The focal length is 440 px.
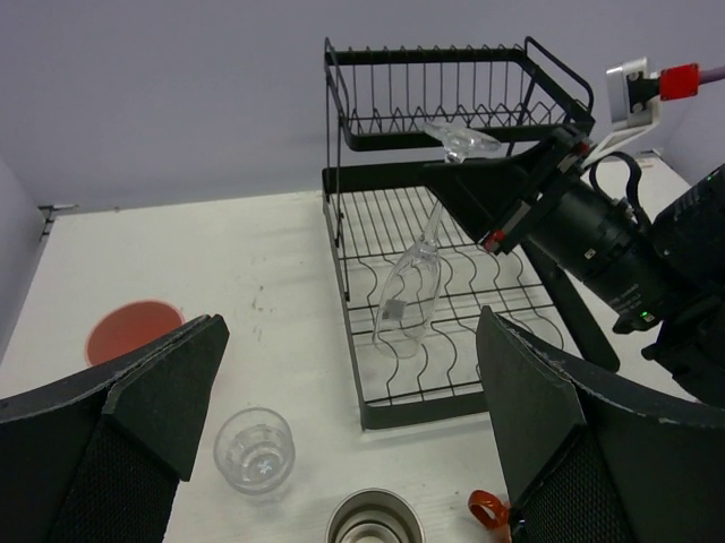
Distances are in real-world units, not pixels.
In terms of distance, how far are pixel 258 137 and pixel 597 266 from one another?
560 mm

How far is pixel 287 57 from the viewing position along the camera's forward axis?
2.031 ft

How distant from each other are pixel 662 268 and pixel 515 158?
12.1 cm

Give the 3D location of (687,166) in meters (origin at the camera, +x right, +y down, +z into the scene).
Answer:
(0.636, -0.217, 0.874)

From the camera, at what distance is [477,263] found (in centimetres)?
63.7

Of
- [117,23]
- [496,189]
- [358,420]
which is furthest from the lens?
[117,23]

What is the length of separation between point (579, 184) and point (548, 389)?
0.825 feet

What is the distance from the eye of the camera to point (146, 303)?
425 mm

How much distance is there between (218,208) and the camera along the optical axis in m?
0.713

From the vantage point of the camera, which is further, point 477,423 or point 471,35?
point 471,35

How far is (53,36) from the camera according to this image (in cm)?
54.5

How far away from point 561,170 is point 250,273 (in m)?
0.449

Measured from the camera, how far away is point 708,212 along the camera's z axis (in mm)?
246

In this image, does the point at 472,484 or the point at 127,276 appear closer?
the point at 472,484

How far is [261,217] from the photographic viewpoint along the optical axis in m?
0.701

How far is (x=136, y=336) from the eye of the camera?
0.437 m

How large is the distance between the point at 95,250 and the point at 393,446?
0.509 m

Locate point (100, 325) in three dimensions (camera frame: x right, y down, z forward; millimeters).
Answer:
(-251, 47, 408)

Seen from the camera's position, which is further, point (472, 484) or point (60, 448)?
point (472, 484)

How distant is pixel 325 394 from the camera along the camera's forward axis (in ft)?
1.658

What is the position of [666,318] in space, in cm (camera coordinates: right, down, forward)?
(20.2, 3.0, 29.7)

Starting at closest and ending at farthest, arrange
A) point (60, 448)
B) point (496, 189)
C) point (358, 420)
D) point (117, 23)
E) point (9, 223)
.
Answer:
point (60, 448), point (496, 189), point (358, 420), point (117, 23), point (9, 223)
